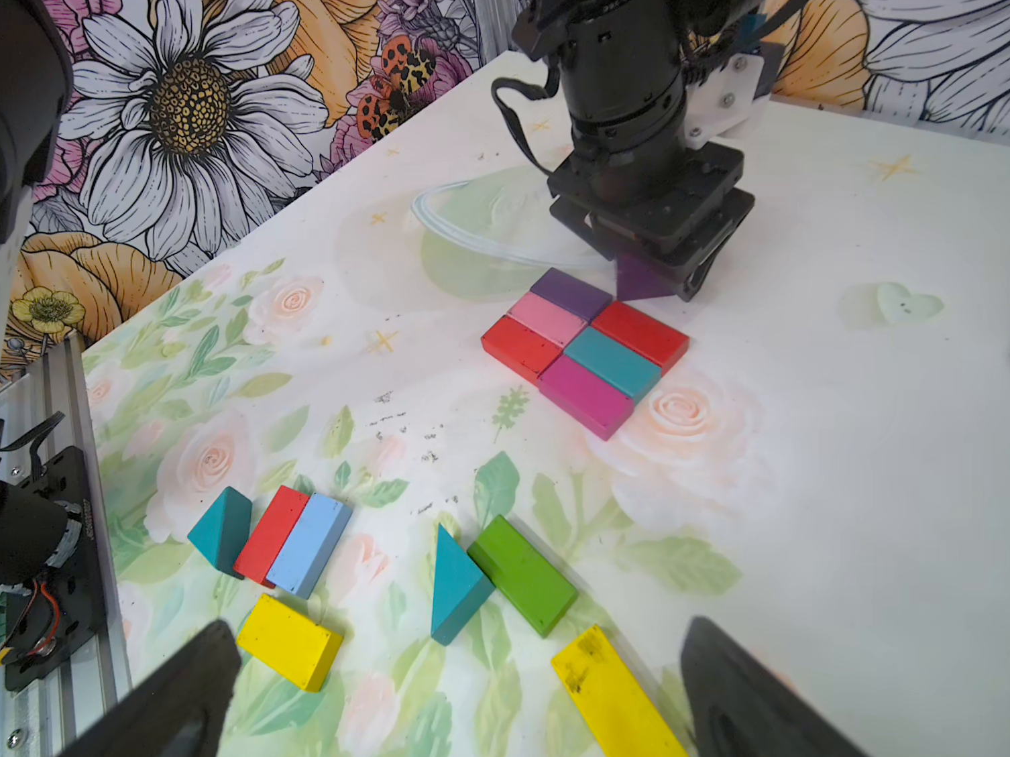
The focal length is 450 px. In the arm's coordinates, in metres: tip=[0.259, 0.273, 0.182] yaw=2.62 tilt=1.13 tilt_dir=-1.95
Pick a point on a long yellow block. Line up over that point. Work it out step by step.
Long yellow block: at (615, 699)
Going straight down, the gripper lands at: (556, 701)
Gap right in the picture ≈ 0.029 m
Gap up in the picture ≈ 0.000 m
Picture right, in the arm's axes = (cos(yaw), sin(yaw)) = (cos(2.62), sin(2.62)) = (-0.867, 0.498)
Picture up, in the arm's axes = (-sin(yaw), cos(yaw)) = (-0.498, -0.867)
Move = gap right × picture right + gap up × picture up = 0.029 × (-0.867, 0.498) + 0.000 × (-0.498, -0.867) = (-0.025, 0.014) m
Goal = tip + move = (0.259, 0.273) + (-0.025, 0.014) = (0.234, 0.287) m
Distance to move = √((-0.025)² + 0.014²) = 0.029 m
Lined up to begin with (within 0.02 m)? 0.029 ≥ 0.02, so no
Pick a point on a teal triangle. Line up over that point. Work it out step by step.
Teal triangle: at (453, 588)
Going straight down, the gripper lands at: (556, 701)
Gap right in the picture ≈ -0.046 m
Gap up in the picture ≈ 0.046 m
Picture right, in the arm's axes = (cos(yaw), sin(yaw)) = (cos(2.62), sin(2.62)) = (-0.867, 0.498)
Picture up, in the arm's axes = (-sin(yaw), cos(yaw)) = (-0.498, -0.867)
Move = gap right × picture right + gap up × picture up = -0.046 × (-0.867, 0.498) + 0.046 × (-0.498, -0.867) = (0.017, -0.063) m
Goal = tip + move = (0.259, 0.273) + (0.017, -0.063) = (0.276, 0.210) m
Distance to move = √(0.017² + (-0.063)²) = 0.065 m
Lined up to begin with (within 0.02 m)? 0.065 ≥ 0.02, so no
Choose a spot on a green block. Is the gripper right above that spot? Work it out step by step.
Green block: at (521, 572)
Going straight down, the gripper lands at: (556, 701)
Gap right in the picture ≈ -0.011 m
Gap up in the picture ≈ 0.055 m
Picture right, in the arm's axes = (cos(yaw), sin(yaw)) = (cos(2.62), sin(2.62)) = (-0.867, 0.498)
Picture up, in the arm's axes = (-sin(yaw), cos(yaw)) = (-0.498, -0.867)
Move = gap right × picture right + gap up × picture up = -0.011 × (-0.867, 0.498) + 0.055 × (-0.498, -0.867) = (-0.018, -0.053) m
Goal = tip + move = (0.259, 0.273) + (-0.018, -0.053) = (0.241, 0.220) m
Distance to move = √((-0.018)² + (-0.053)²) = 0.056 m
Lined up (within 0.02 m)? 0.056 ≥ 0.02, so no
